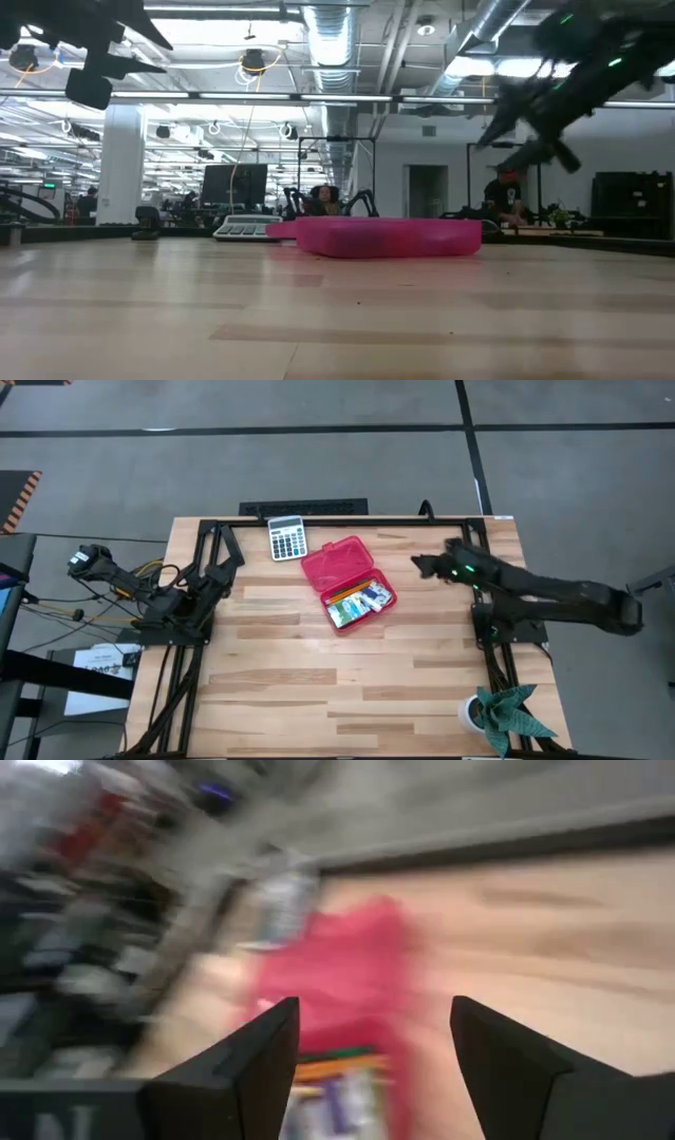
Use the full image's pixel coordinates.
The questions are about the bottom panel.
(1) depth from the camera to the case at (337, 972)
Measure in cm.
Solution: Approx. 38.6 centimeters.
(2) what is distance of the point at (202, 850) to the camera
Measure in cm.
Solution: Approx. 317.9 centimeters.
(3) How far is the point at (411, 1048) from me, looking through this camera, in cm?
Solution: Approx. 28.3 centimeters.
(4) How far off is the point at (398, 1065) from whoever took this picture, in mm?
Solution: Approx. 271 millimeters.
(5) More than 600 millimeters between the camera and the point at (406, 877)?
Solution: Nope.
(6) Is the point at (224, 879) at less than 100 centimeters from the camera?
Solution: Yep.
